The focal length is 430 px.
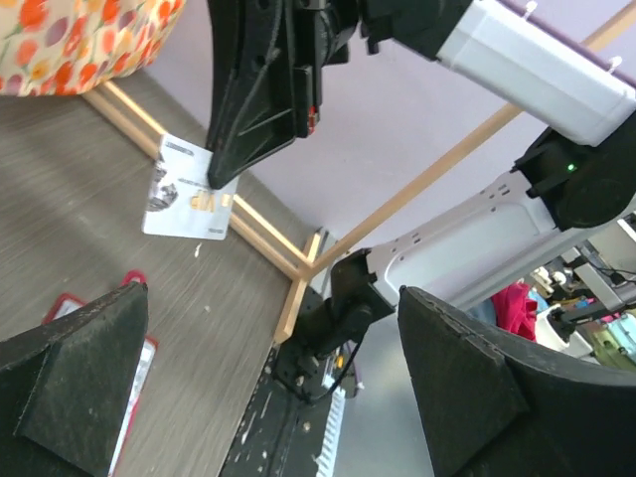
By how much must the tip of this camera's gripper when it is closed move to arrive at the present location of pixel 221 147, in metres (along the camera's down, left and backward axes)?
(-0.074, 0.043, -0.108)

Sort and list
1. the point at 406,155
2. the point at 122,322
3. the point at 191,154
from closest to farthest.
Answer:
1. the point at 122,322
2. the point at 191,154
3. the point at 406,155

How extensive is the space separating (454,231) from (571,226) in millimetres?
107

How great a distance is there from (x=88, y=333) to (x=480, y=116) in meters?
0.74

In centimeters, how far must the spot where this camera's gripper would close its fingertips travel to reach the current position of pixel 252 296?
44.1

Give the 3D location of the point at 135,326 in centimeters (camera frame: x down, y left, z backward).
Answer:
(2.8, 5.8, -13.0)

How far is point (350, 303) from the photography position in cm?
52.0

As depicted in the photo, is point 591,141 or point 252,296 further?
point 252,296

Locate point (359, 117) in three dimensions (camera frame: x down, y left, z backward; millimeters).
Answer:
(-209, -70, -756)

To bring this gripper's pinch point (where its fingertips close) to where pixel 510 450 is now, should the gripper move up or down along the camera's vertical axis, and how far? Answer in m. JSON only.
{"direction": "down", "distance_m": 0.020}

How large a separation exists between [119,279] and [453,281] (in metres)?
0.61

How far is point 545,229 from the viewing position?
454 mm

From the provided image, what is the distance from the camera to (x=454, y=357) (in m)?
0.10

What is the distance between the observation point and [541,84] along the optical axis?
367 millimetres

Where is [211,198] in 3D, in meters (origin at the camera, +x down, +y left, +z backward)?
(-0.025, 0.068, -0.266)

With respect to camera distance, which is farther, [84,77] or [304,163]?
[304,163]

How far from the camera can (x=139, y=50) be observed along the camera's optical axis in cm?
57.7

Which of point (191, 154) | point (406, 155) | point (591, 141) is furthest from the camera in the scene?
point (406, 155)

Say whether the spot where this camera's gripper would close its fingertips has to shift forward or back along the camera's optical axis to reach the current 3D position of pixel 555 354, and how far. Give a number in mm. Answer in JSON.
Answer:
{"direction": "back", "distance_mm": 59}

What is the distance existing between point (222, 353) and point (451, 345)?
1.353 ft

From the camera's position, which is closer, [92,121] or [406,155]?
[92,121]

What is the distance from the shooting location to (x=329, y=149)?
2.591 feet

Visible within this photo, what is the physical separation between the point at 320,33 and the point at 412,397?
0.61 m

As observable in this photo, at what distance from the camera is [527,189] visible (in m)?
0.44

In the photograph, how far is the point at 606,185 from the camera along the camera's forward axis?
41.1cm

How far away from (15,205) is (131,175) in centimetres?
16.9

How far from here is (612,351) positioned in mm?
4288
